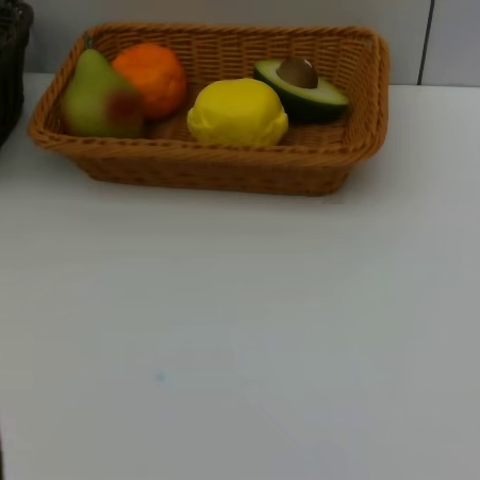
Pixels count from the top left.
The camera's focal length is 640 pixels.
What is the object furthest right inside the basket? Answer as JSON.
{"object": "avocado half"}
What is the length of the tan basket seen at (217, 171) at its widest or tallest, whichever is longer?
11.6 in
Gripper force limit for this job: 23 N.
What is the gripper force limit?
23 N
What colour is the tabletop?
The tabletop is white.
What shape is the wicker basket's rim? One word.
Rectangular
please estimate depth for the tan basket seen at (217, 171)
21.0 in
